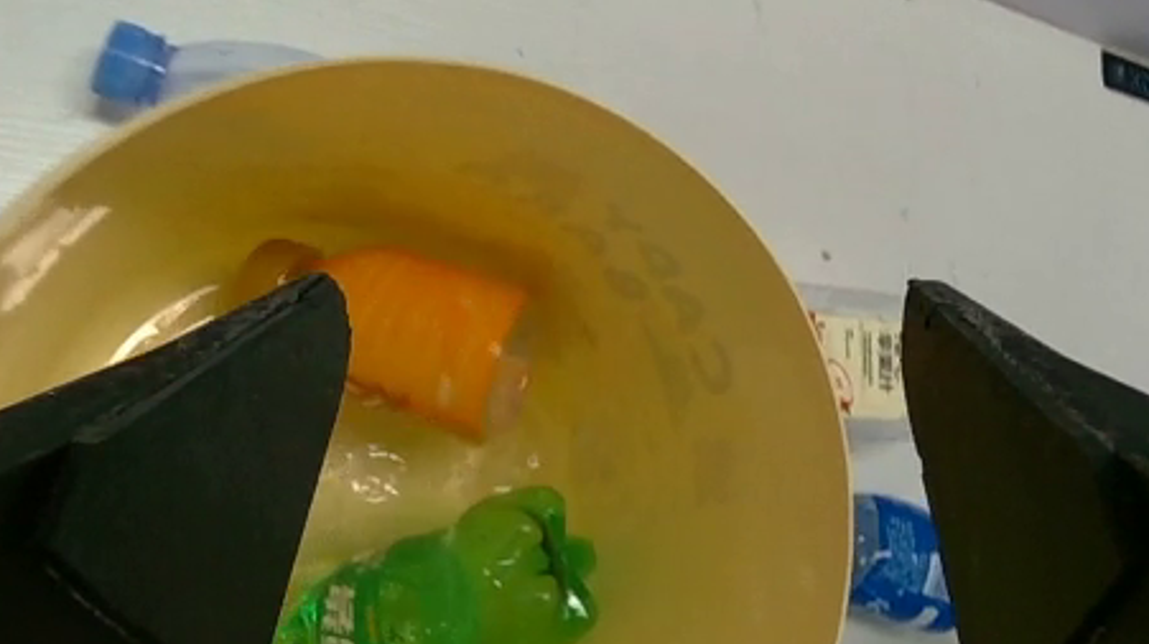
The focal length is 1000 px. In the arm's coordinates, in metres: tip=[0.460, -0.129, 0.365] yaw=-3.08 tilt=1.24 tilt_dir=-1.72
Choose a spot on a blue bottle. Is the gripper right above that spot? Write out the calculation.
Blue bottle: at (898, 579)
Going straight down, the gripper lands at: (236, 422)
Offset right in the image: about 0.326 m
Offset up in the image: about -0.072 m
Image right, in the arm's axes = (cos(yaw), sin(yaw)) = (cos(-3.08), sin(-3.08)) = (-0.998, -0.062)
Image up, in the arm's axes = (-sin(yaw), cos(yaw)) = (0.062, -0.998)
Move = offset right * image right + offset up * image up = 0.326 * (-0.998, -0.062) + (-0.072) * (0.062, -0.998) = (-0.330, 0.052) m
New position = tip + move = (0.460, -0.129) + (-0.330, 0.052) = (0.130, -0.077) m
Length of the move = sqrt((-0.330)^2 + 0.052^2) = 0.334 m
Lined up (within 0.02 m)? 0.334 >= 0.02, so no
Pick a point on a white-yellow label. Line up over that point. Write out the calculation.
White-yellow label: at (859, 344)
Going straight down, the gripper lands at: (236, 422)
Offset right in the image: about 0.281 m
Offset up in the image: about 0.045 m
Image right, in the arm's axes = (cos(yaw), sin(yaw)) = (cos(-3.08), sin(-3.08)) = (-0.998, -0.062)
Image up, in the arm's axes = (-sin(yaw), cos(yaw)) = (0.062, -0.998)
Move = offset right * image right + offset up * image up = 0.281 * (-0.998, -0.062) + 0.045 * (0.062, -0.998) = (-0.278, -0.062) m
New position = tip + move = (0.460, -0.129) + (-0.278, -0.062) = (0.182, -0.191) m
Length of the move = sqrt((-0.278)^2 + (-0.062)^2) = 0.285 m
Lined up to begin with (within 0.02 m)? 0.285 >= 0.02, so no
